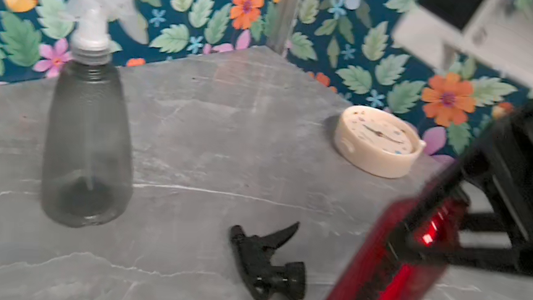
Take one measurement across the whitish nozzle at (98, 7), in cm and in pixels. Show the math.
Real size: about 5.2 cm
Edges: (68, 7), (134, 7)
Apparent size = 134 - 68 = 66 px
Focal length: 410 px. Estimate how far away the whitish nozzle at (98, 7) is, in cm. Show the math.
Distance from the camera = focal length * real size / apparent size = 410 * 5.2 / 66 = 32.3 cm
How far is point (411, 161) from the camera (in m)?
0.587
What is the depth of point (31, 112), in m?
0.503
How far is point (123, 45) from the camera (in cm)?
66.7
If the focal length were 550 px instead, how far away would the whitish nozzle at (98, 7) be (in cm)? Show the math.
Distance from the camera = focal length * real size / apparent size = 550 * 5.2 / 66 = 43.3 cm
